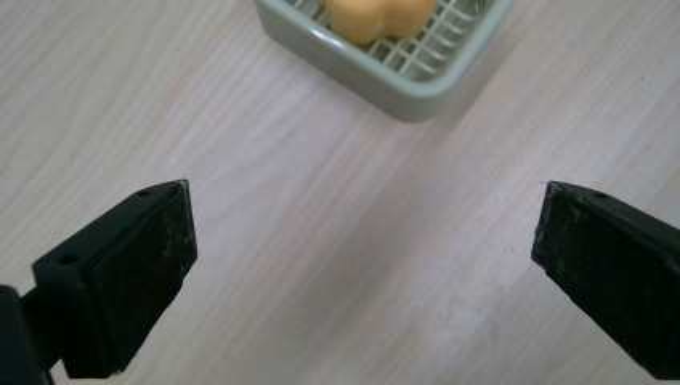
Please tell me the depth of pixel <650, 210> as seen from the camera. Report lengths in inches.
Roughly 7 in
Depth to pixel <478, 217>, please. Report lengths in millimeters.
Roughly 186 mm
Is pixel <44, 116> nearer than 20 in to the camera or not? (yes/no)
Yes
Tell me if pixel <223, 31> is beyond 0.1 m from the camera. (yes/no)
Yes
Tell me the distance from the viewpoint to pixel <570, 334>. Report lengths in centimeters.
Roughly 18 cm
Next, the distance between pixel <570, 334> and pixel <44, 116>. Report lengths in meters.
Roughly 0.32 m
